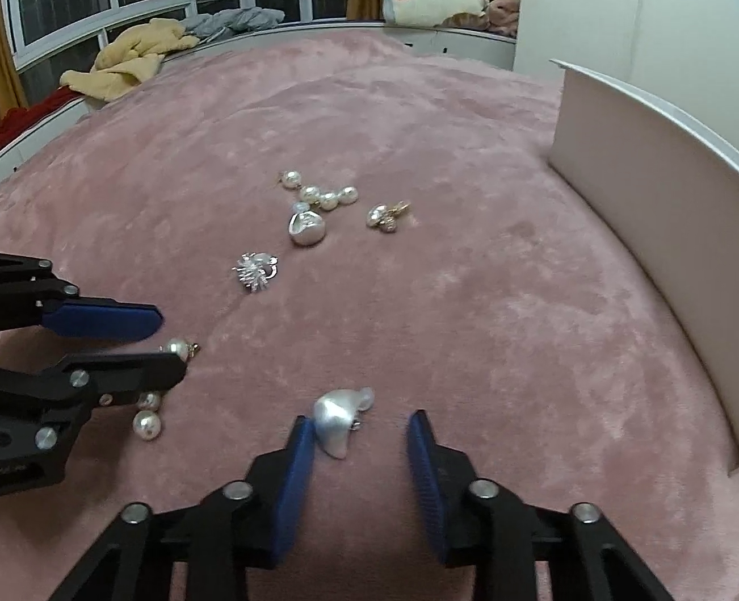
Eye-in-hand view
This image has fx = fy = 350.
Measured from the camera, the matte silver curved earring at pixel <337, 420> is 110 mm away.
The distance from the camera to the point at <396, 134> comes out to 262 mm.
The point at <300, 346> lies at roughly 135 mm from the camera.
The camera depth at the point at <330, 371> is 128 mm.
